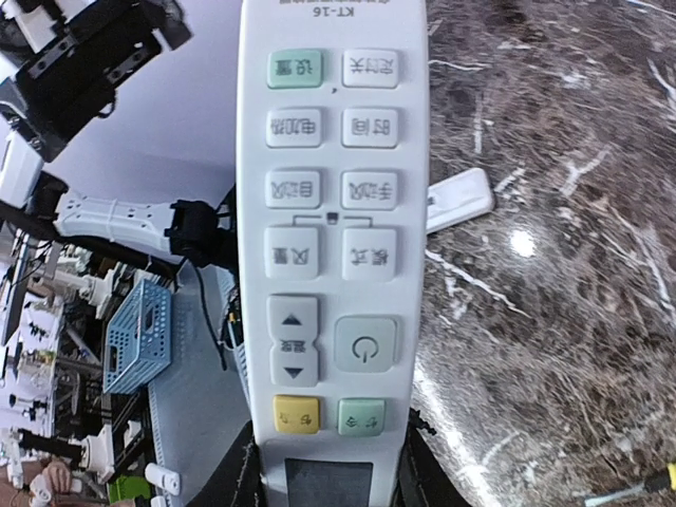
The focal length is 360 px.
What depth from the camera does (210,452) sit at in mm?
516

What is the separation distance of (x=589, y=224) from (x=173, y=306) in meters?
0.802

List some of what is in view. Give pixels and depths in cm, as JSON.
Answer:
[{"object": "remote", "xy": [333, 211], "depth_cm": 6.4}]

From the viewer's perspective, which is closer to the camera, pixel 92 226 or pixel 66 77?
pixel 66 77

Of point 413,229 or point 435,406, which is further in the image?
point 435,406

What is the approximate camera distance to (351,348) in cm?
6.9

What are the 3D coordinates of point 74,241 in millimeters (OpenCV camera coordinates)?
(-545, -28, 648)

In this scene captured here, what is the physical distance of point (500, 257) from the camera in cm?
31.0

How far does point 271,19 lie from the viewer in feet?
0.191

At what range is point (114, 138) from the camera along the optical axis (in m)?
0.596

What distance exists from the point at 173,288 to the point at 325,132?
2.751ft

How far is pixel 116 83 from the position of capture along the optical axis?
0.214 m

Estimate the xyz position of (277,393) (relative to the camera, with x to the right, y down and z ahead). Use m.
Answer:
(-0.011, 0.029, 0.072)

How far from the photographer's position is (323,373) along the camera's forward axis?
0.070m

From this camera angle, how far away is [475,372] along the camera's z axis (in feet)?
0.952

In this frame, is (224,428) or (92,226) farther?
(224,428)

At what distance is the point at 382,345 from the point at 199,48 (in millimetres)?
646

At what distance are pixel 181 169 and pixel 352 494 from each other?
741mm
